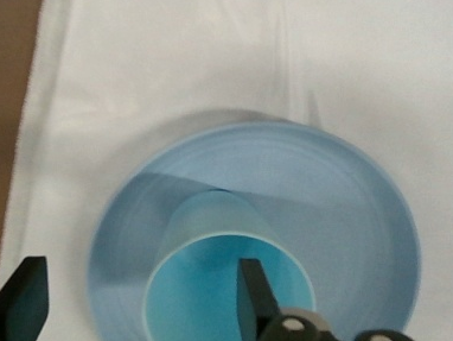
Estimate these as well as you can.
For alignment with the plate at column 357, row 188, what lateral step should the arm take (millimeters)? 123 to the right
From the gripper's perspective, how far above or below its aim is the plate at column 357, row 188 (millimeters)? 12 up
